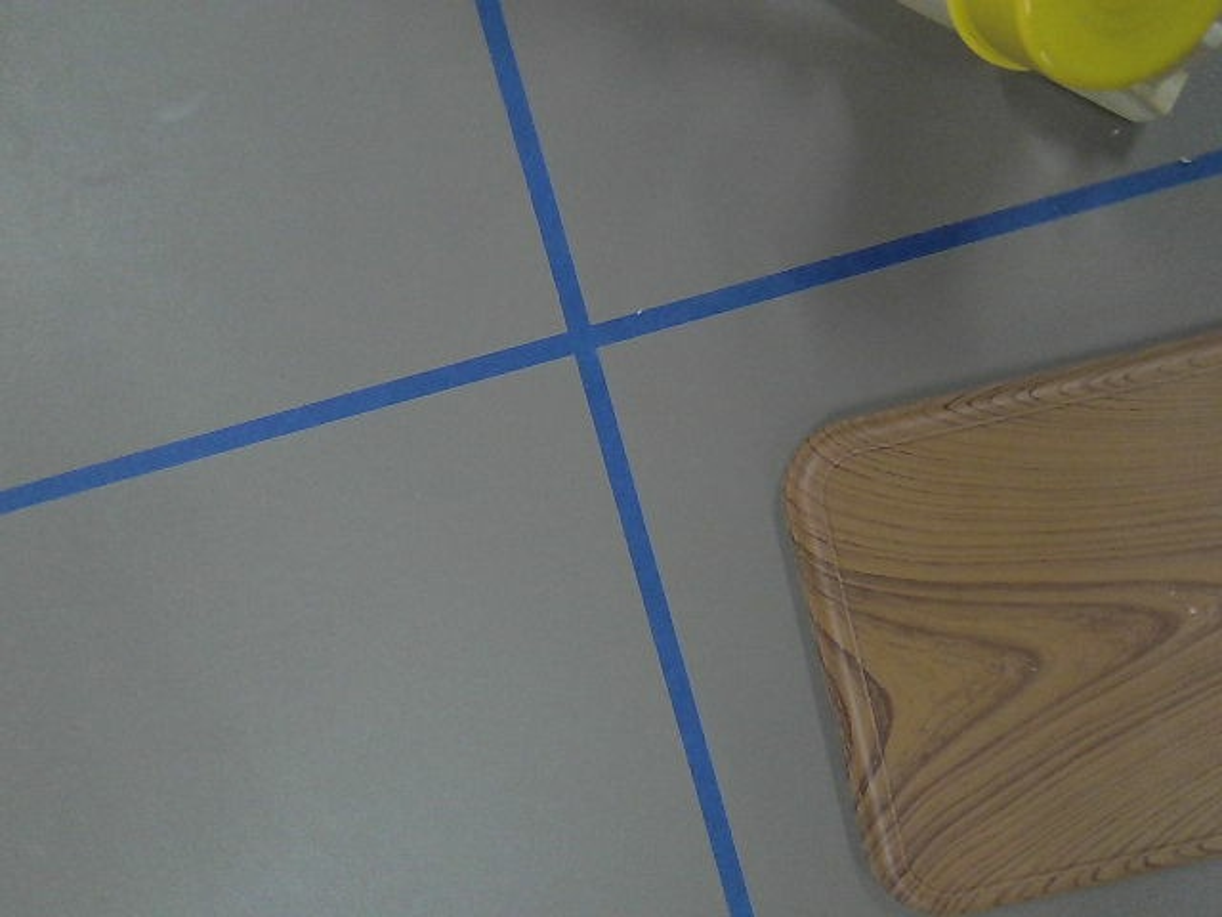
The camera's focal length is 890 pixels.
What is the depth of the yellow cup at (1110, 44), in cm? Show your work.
Physical size ~ 7.9 cm
Opposite edges: (969, 44), (1198, 44)
Apparent size = 1198 - 969 = 229 px
Depth = focal length * physical size / apparent size = 890 * 7.9 / 229 = 30.7 cm
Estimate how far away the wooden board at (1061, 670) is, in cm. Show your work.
Physical size ~ 21.4 cm
Opposite edges: (995, 387), (1110, 880)
Apparent size = sqrt((1110 - 995)**2 + (880 - 387)**2) = 506 px
Depth = focal length * physical size / apparent size = 890 * 21.4 / 506 = 37.6 cm
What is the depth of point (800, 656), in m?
0.39
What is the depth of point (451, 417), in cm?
38.7
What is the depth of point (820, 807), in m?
0.39
